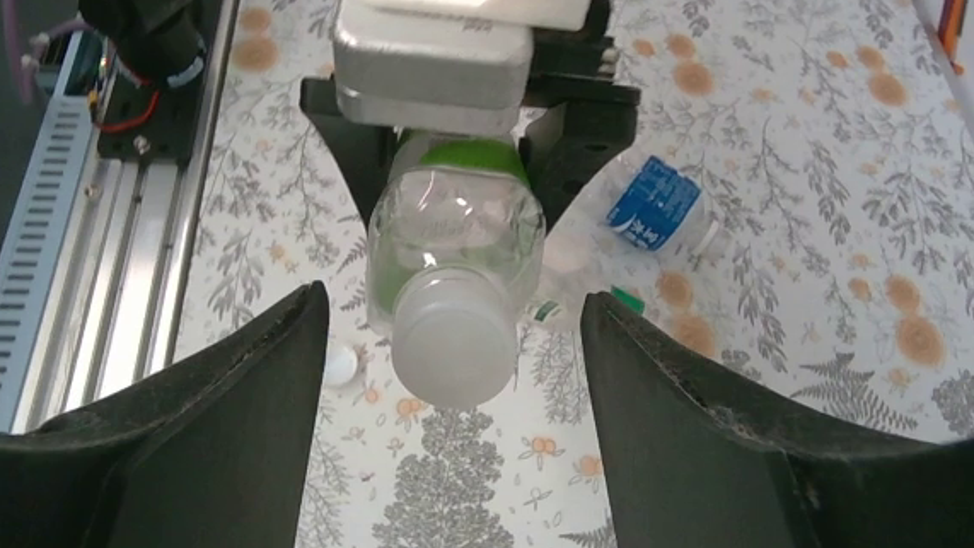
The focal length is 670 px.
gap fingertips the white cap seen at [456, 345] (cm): 2.7
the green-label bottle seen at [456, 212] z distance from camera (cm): 20.7
